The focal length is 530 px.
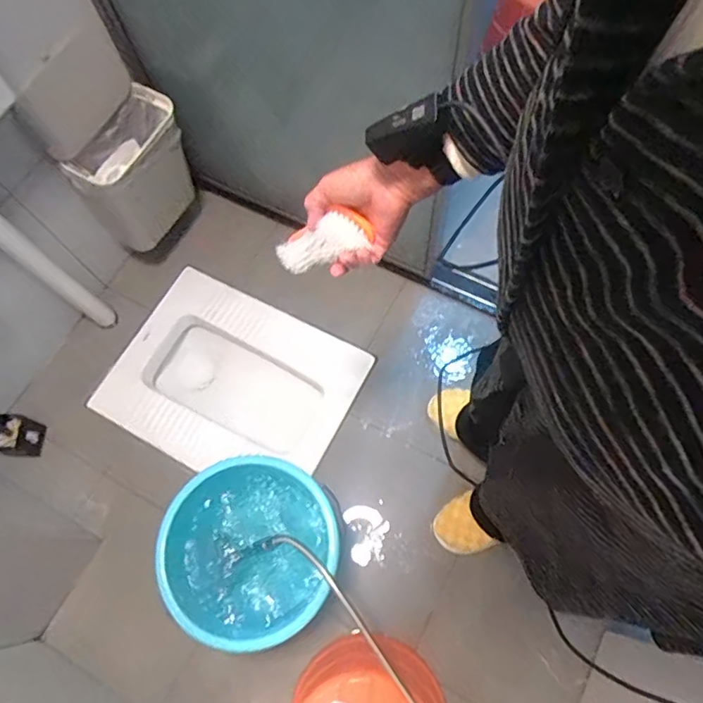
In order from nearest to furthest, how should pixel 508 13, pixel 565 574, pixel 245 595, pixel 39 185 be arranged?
pixel 565 574 → pixel 245 595 → pixel 39 185 → pixel 508 13

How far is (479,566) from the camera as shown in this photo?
1.153 metres

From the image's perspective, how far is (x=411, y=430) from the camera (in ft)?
4.093

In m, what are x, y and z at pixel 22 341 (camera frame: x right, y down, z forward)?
(-0.730, -0.021, 1.181)

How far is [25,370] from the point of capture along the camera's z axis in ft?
3.936

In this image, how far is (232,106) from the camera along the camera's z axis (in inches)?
49.16

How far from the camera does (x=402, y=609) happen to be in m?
1.105

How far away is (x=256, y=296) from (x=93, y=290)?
0.405m

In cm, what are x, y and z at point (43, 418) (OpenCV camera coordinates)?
(-72.9, 15.9, 125.8)

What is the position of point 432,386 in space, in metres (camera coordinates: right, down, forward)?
(0.196, 0.084, 1.279)

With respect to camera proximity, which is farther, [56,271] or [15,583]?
[56,271]

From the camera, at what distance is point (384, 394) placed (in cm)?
127.6

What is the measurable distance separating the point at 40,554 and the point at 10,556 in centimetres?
5.8

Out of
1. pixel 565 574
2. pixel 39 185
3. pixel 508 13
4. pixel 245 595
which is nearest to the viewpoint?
pixel 565 574

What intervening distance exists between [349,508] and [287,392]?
1.025 feet

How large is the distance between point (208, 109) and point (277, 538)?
925 millimetres

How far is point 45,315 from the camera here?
120.6cm

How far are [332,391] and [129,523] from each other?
0.570 metres

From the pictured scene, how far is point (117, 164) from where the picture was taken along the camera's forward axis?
114.0 cm

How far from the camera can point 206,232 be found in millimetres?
1400

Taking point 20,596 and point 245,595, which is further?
point 20,596

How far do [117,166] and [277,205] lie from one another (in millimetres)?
490

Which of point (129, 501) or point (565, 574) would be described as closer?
point (565, 574)
